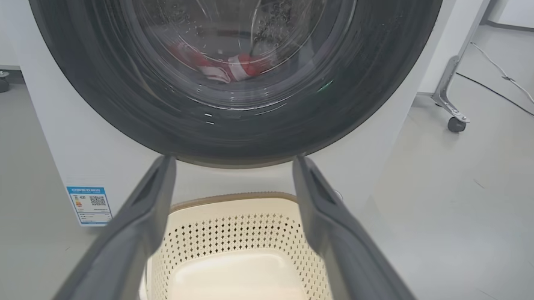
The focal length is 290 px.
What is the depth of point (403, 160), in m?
0.870
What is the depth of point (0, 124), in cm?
84.5
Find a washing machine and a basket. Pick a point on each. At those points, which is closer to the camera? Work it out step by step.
Washing machine: at (219, 24), depth ~ 44.3 cm
Basket: at (235, 282), depth ~ 51.9 cm
Compare the depths: 44.3 < 51.9
Answer: washing machine
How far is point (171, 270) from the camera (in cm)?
50.5
